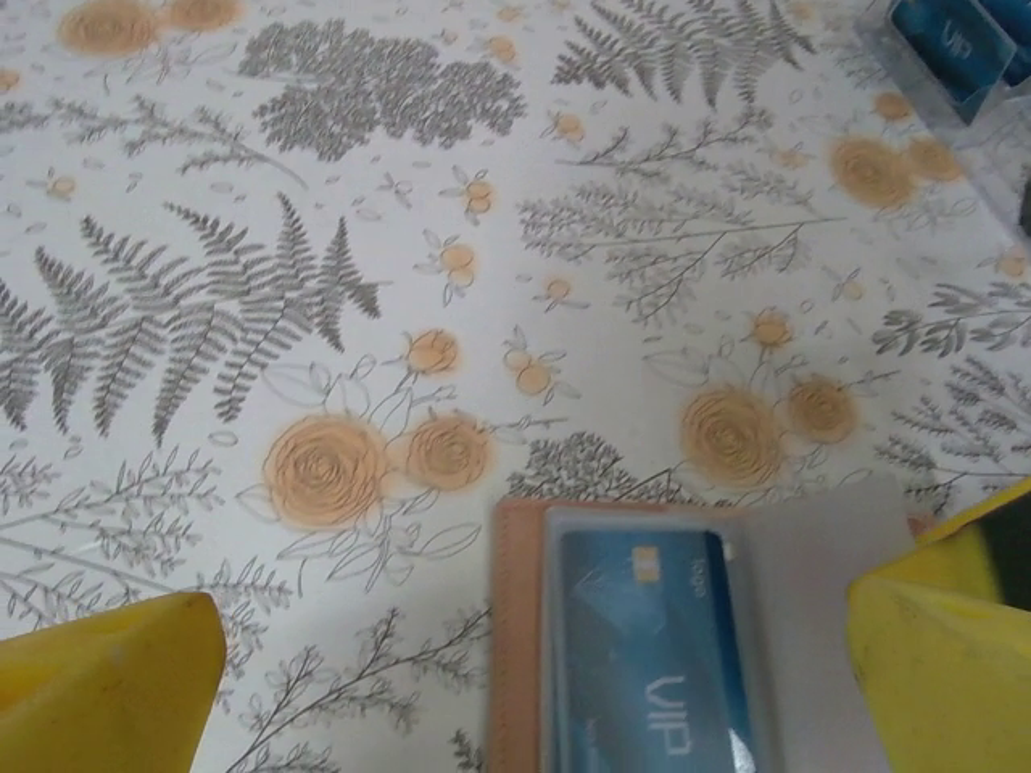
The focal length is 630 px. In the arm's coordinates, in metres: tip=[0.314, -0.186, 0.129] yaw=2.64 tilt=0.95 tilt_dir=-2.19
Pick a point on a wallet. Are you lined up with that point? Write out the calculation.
Wallet: pixel (513, 646)
Where the gripper would land if lowered straight down: (475, 669)
Gap right in the image ≈ 0.011 m
Gap up in the image ≈ 0.006 m
Image right, in the arm's axes = (cos(yaw), sin(yaw)) = (cos(2.64), sin(2.64)) = (-0.877, 0.481)
Image up, in the arm's axes = (-sin(yaw), cos(yaw)) = (-0.481, -0.877)
Move = gap right × image right + gap up × image up = 0.011 × (-0.877, 0.481) + 0.006 × (-0.481, -0.877) = (-0.013, 0.000) m
New position = tip + move = (0.314, -0.186) + (-0.013, 0.000) = (0.301, -0.186) m
Distance to move = √((-0.013)² + 0.000²) = 0.013 m
Lined up (within 0.02 m)? 0.013 < 0.02, so yes
